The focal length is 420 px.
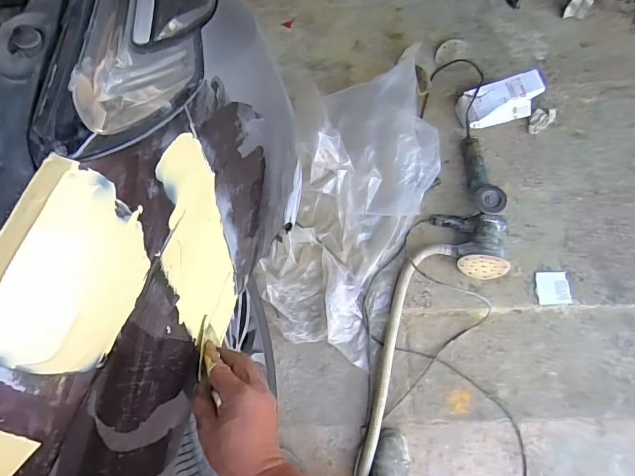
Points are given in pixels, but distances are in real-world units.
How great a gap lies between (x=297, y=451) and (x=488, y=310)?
712 millimetres

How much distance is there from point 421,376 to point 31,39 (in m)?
1.200

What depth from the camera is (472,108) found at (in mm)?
1448

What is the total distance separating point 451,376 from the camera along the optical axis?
4.117 feet

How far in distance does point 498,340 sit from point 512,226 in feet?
1.251

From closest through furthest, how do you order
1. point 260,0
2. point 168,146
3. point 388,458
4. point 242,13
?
point 168,146 → point 242,13 → point 388,458 → point 260,0

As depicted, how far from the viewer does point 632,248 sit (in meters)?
1.366

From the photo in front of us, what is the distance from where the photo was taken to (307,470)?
1249 mm

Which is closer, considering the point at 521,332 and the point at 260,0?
the point at 521,332

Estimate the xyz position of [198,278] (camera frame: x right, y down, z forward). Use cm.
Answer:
(-14.3, 4.9, 50.9)

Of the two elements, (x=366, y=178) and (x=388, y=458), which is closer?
(x=388, y=458)

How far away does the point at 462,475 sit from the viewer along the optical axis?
3.897 feet

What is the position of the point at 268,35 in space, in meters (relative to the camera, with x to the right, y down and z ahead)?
(-0.205, -0.855, 1.780)

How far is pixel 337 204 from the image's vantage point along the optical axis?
1.364 meters

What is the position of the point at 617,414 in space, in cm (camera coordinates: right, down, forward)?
(85.1, 50.0, 119.4)

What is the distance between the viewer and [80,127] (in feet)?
1.200

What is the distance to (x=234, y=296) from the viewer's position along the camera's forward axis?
603 millimetres

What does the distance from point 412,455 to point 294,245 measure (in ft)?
2.275

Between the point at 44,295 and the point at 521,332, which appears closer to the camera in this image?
the point at 44,295

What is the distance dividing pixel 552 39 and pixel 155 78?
1.769 meters

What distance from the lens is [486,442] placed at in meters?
1.194

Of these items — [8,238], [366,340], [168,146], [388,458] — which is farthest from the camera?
[366,340]

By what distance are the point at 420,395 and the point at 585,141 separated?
3.412 ft
